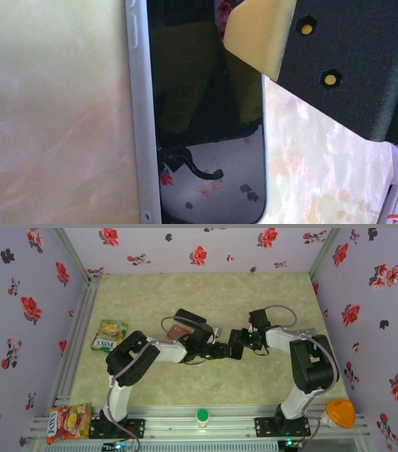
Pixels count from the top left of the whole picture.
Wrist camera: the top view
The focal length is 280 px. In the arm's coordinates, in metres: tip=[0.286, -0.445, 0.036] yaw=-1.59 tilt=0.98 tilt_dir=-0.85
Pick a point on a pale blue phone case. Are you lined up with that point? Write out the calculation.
Pale blue phone case: pixel (136, 107)
Where the gripper would land if lowered vertically: (175, 215)
Offset right in the picture ≈ -0.018 m
Offset up in the picture ≈ 0.040 m
Picture right, in the arm's axes = (cos(yaw), sin(yaw)) = (cos(-1.59), sin(-1.59)) = (-0.019, -1.000)
Picture up, in the arm's axes = (-sin(yaw), cos(yaw)) = (1.000, -0.019)
Move = offset right × picture right + offset up × picture up = -0.018 × (-0.019, -1.000) + 0.040 × (1.000, -0.019) = (0.040, 0.017) m
Goal = tip + move = (0.286, -0.445) + (0.040, 0.017) = (0.326, -0.428) m
Distance to move = √(0.040² + 0.017²) = 0.043 m
Lined up (within 0.02 m)? 0.043 ≥ 0.02, so no
